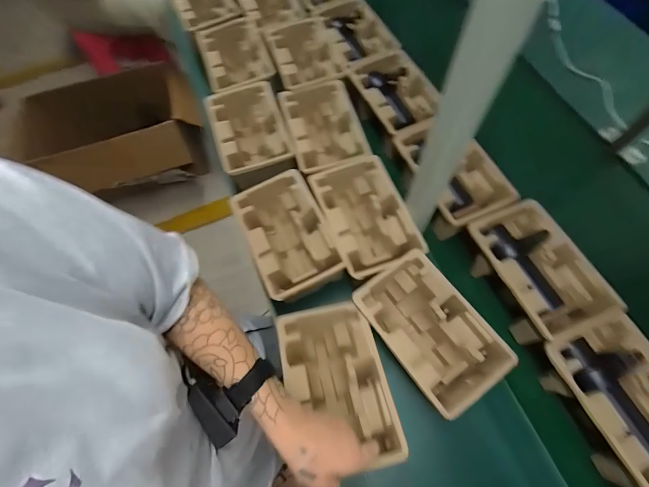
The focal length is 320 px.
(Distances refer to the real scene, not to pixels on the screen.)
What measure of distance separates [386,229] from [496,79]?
0.335 meters

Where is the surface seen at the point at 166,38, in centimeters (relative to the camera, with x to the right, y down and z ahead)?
(-62.9, -81.7, 128.6)

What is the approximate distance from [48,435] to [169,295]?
0.168m

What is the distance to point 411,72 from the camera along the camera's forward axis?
783 millimetres

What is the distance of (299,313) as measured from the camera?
1.745ft

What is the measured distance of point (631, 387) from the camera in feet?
1.602

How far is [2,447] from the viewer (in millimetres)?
146

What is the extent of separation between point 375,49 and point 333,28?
0.140 m

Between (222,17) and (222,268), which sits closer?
(222,17)

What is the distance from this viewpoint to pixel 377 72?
2.507ft

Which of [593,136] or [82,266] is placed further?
[593,136]

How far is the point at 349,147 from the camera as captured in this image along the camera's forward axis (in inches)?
27.26

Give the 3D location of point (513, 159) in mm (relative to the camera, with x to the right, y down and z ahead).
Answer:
(462, -205, 789)

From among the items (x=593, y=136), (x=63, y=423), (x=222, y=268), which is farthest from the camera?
(x=222, y=268)

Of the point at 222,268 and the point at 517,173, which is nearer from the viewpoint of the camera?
the point at 517,173

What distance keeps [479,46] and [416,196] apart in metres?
0.265

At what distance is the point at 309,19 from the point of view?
2.651ft

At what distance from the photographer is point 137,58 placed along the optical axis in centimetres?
147.9

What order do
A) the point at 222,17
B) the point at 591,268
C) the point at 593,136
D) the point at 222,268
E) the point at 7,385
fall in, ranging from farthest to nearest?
the point at 222,268
the point at 222,17
the point at 593,136
the point at 591,268
the point at 7,385

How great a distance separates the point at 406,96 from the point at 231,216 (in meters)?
0.966

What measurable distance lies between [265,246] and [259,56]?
506 mm

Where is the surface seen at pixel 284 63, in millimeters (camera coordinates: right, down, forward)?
(-92, -417, 747)

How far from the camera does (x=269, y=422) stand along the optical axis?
0.355 m
